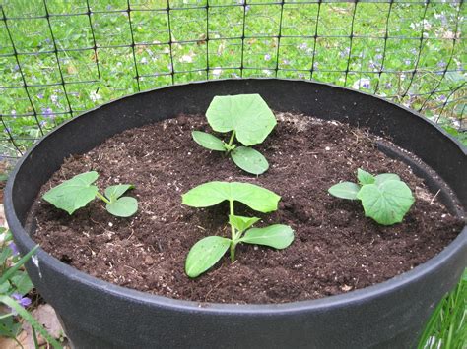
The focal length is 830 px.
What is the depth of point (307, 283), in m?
0.639
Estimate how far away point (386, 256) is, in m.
0.666
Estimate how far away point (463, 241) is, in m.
0.627
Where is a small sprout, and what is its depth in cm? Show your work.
Pixel: (236, 222)
Edges: (186, 258), (280, 198)
Size in pixels = sqrt((280 - 186)^2 + (258 - 198)^2) = 112 px
Physical size ≈ 9.0 cm
Depth = focal length * physical size / size in pixels = 830 * 9.0 / 112 = 66.7 cm
